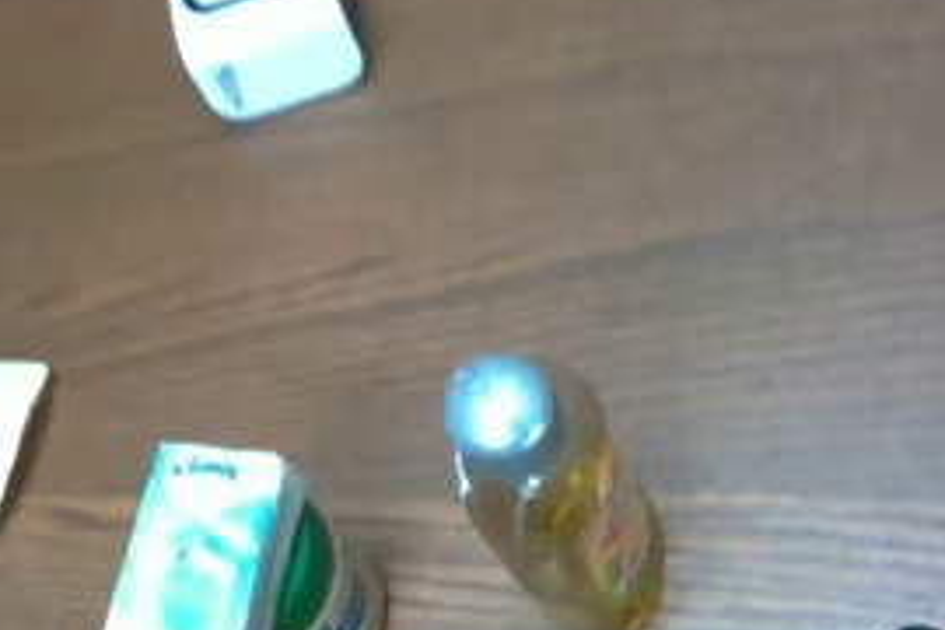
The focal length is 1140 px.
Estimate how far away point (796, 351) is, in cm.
44.7
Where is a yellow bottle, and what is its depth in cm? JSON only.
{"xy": [561, 512], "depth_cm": 33.2}
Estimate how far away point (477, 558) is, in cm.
45.7
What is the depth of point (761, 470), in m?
0.430
